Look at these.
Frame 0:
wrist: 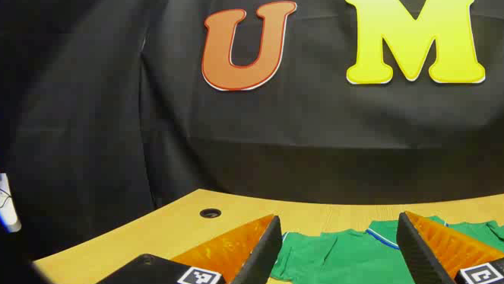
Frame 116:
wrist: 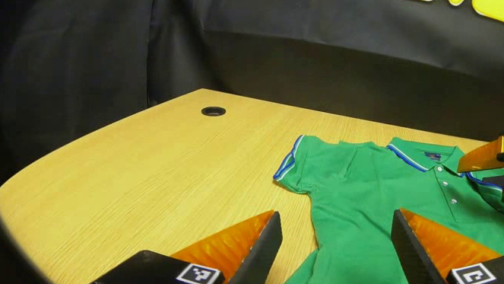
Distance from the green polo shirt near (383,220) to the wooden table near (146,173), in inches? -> 11.8 inches
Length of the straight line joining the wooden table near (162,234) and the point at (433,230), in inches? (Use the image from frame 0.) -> 19.7 inches
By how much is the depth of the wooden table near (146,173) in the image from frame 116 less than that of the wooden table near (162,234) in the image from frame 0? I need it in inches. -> 6.0 inches
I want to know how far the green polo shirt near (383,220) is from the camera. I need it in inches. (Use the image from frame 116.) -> 8.8 inches
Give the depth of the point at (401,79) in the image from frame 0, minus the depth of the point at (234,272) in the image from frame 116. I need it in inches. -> 14.4 inches
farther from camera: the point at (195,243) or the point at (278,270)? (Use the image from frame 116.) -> the point at (278,270)
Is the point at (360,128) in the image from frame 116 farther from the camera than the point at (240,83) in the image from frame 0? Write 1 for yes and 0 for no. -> 0
